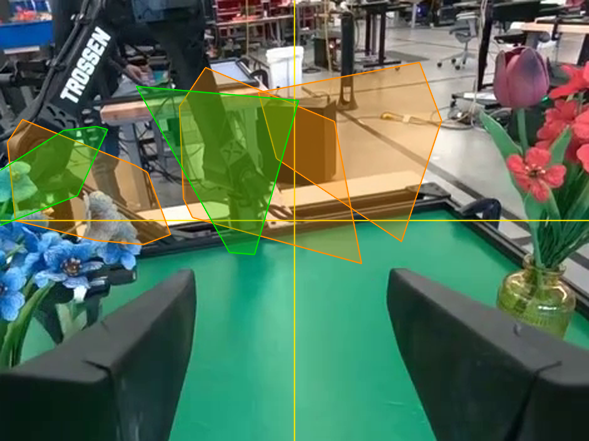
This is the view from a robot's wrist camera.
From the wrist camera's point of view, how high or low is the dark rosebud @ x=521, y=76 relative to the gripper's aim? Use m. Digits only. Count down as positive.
-0.052
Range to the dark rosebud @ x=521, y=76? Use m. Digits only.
0.293
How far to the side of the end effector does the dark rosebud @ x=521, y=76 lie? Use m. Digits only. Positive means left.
-0.188
